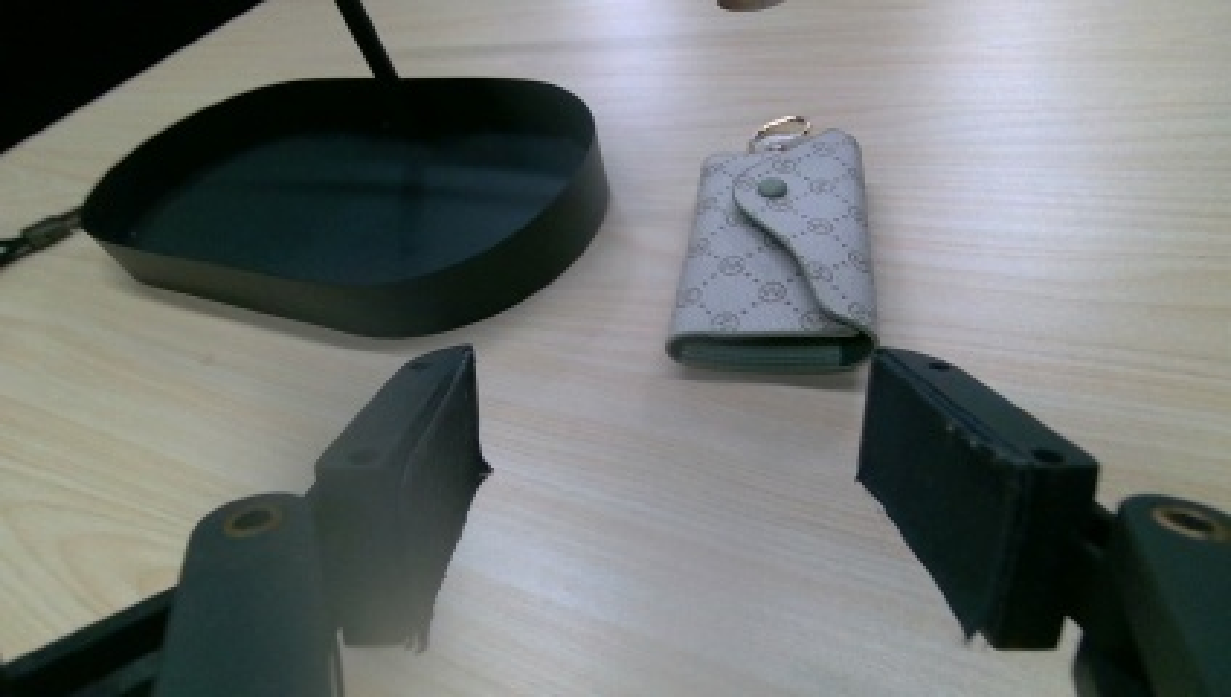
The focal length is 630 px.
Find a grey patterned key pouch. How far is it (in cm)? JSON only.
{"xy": [776, 300], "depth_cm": 19.9}
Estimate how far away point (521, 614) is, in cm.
16.8
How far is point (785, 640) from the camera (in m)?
0.152
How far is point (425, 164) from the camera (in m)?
0.340
